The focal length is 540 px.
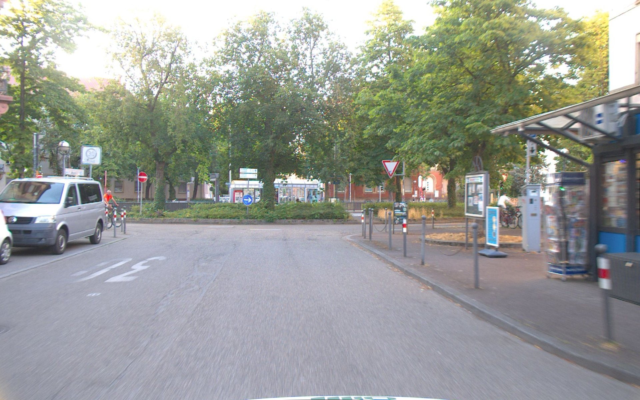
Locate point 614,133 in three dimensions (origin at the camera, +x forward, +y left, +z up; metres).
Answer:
(8.16, -4.38, 0.91)

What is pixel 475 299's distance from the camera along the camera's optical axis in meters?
7.82

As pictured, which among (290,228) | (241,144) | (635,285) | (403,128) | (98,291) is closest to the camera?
(635,285)

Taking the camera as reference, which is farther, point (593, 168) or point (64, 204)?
point (64, 204)

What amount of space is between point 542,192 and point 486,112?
2710 mm

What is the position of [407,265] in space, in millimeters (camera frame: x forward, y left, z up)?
(11643, -1778, -1408)

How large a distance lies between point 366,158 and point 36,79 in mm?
18534

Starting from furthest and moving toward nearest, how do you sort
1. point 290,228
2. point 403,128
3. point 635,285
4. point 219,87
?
point 219,87 > point 290,228 > point 403,128 > point 635,285

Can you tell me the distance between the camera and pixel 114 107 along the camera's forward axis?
30.5 meters

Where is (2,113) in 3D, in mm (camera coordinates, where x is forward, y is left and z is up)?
(18835, 11286, 2781)

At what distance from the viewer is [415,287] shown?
921cm

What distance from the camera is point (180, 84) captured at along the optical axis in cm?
2979

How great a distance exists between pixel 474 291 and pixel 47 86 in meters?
20.7

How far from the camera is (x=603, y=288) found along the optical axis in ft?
27.2

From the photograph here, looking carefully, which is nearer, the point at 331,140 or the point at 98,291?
the point at 98,291

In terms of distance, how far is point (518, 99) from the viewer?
16697 millimetres

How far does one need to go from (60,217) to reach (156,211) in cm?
1961

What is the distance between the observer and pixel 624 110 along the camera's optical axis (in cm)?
848

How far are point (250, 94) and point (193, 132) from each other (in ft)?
12.8

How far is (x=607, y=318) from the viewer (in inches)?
255

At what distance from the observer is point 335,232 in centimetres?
2268

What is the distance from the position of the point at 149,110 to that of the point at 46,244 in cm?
1988
